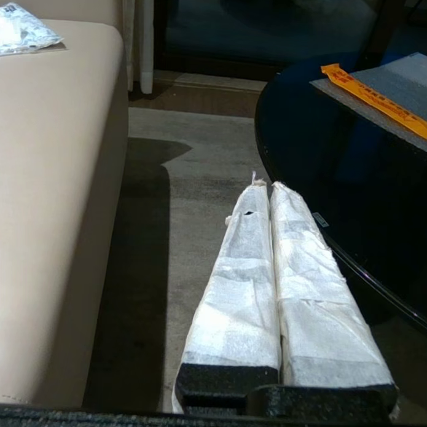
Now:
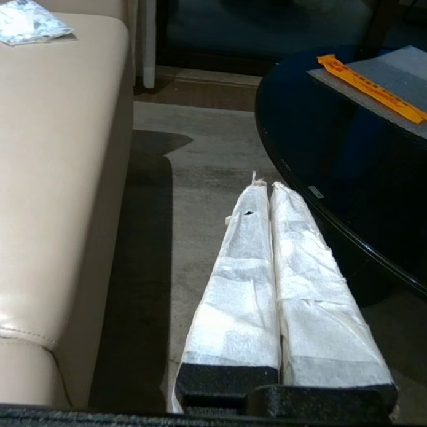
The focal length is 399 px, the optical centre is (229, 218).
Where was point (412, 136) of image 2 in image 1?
[422, 153]
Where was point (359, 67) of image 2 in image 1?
[365, 77]
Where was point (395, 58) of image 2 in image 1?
[401, 66]
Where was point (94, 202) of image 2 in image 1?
[78, 232]
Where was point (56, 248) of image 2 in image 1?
[33, 290]
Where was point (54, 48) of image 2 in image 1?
[42, 58]
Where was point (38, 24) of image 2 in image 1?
[25, 33]
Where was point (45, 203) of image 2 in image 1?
[23, 236]
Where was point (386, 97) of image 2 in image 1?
[394, 110]
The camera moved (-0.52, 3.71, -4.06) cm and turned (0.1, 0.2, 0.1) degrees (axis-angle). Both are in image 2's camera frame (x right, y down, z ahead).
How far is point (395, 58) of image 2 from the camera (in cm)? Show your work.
Same point in image 1: (401, 66)
Lens distortion: small
With the camera's turn undone = (401, 66) rotated by (-0.1, -0.2, -0.1) degrees = (399, 67)
Disparity in y = 67 - 58 = 9 px, too small to triangulate
Depth by eye ≈ 98.0 cm
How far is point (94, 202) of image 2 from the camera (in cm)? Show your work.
Same point in image 1: (78, 232)
Lens distortion: small
With the camera's turn undone = (78, 232) rotated by (-0.1, -0.2, -0.1) degrees = (76, 233)
Disparity in y = 233 - 202 = 31 px
Pixels from centre = 233 - 218 = 15 px
Depth = (focal length × move down - pixels from centre × move ahead) / disparity = (399 × 3.71 - 15 × (-4.06)) / 31 = (1480.29 - (-60.9)) / 31 = 1541.19 / 31 = 49.7 cm
